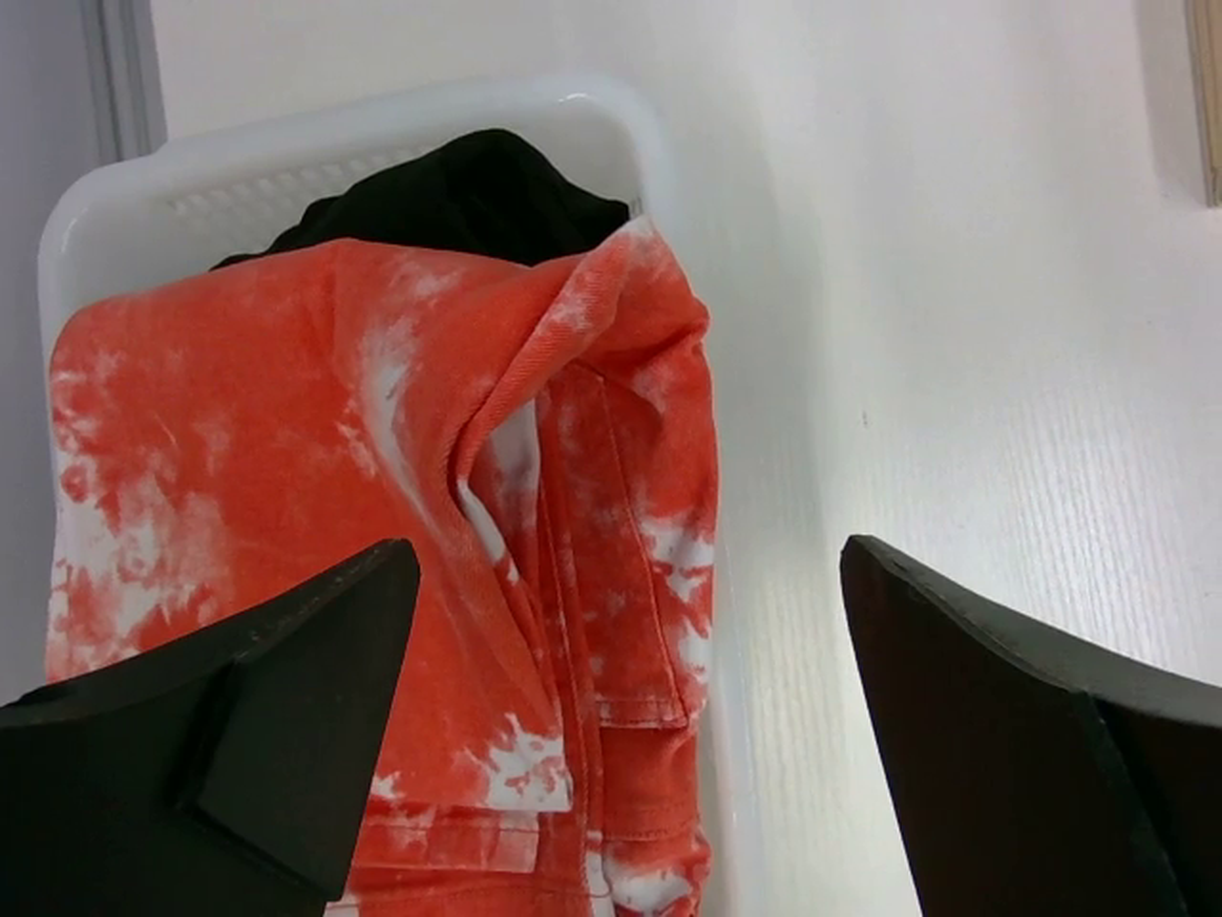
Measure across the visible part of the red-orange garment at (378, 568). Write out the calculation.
Real size ≈ 24.1 cm
Opposite edges: (54, 568), (711, 568)
Size in the image = 711 - 54 = 657 px
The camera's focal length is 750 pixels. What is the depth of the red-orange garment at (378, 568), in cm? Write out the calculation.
Depth = focal length × real size / size in the image = 750 × 24.1 / 657 = 27.5 cm
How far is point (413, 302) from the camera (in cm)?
20.8
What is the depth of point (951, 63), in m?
0.35
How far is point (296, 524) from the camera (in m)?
0.26
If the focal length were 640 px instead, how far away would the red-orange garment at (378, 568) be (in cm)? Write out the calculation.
Depth = focal length × real size / size in the image = 640 × 24.1 / 657 = 23.5 cm
